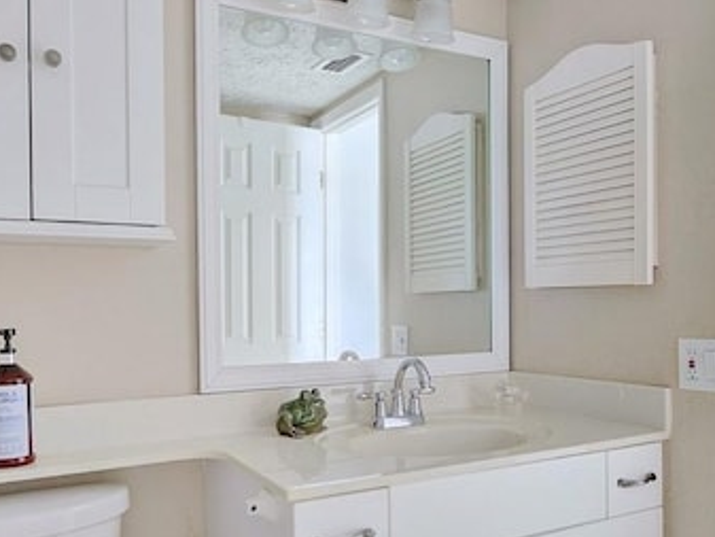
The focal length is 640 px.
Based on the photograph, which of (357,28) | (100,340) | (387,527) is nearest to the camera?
(387,527)

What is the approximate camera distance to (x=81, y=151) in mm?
1304

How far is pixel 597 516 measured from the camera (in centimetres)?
136

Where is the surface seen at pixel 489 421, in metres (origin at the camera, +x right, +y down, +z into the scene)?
(0.36, 0.42, 1.72)

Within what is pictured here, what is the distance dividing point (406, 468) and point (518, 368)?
842mm

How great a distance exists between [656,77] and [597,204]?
0.32 metres

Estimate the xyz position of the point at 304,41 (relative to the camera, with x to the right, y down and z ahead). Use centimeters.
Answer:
(-14, -60, 176)

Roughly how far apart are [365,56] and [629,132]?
2.44ft

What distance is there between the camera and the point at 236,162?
164cm

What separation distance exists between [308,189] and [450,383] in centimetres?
70

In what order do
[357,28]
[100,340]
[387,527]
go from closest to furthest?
1. [387,527]
2. [100,340]
3. [357,28]

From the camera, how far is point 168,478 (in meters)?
1.50

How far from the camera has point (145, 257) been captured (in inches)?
59.7

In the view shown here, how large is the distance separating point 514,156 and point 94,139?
1.23m

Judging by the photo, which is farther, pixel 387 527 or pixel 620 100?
pixel 620 100

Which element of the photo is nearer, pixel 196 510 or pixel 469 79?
pixel 196 510

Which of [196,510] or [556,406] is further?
[556,406]

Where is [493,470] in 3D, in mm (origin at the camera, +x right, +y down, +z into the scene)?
(270, 400, 1242)

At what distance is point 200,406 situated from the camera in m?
1.52

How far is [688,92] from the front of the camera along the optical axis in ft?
4.88

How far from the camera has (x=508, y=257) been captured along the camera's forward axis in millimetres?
2011

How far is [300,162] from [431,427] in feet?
2.59

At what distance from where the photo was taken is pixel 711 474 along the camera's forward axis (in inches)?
54.4
